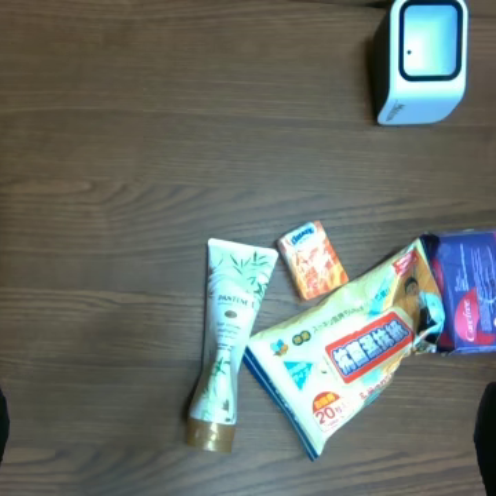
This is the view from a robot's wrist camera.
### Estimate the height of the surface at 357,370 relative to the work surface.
49 mm

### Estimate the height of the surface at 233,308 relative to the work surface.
38 mm

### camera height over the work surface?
495 mm

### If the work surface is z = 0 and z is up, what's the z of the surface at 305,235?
27 mm

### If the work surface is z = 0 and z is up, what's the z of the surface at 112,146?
0 mm

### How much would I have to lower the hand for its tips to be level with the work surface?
396 mm

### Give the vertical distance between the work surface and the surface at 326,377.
42 mm

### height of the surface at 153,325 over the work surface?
0 mm

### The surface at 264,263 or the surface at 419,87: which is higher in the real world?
the surface at 419,87

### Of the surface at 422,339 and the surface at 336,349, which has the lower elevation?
the surface at 336,349

